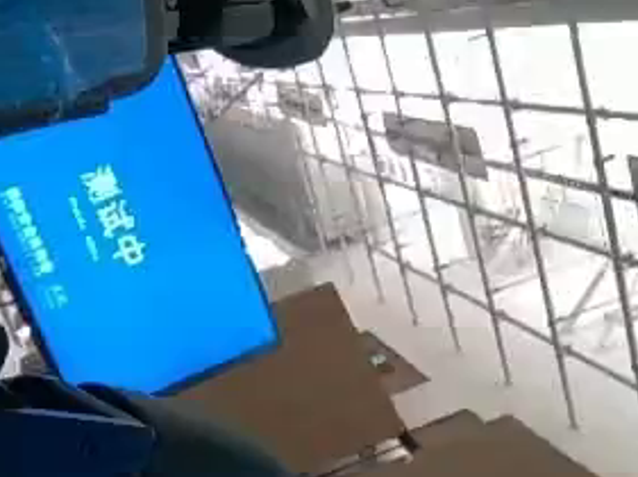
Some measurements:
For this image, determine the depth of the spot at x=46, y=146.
47 in
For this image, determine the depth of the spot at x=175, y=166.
50 in
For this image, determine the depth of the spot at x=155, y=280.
51 in
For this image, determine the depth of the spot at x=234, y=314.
53 in
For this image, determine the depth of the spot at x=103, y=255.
49 in
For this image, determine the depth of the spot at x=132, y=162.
49 in
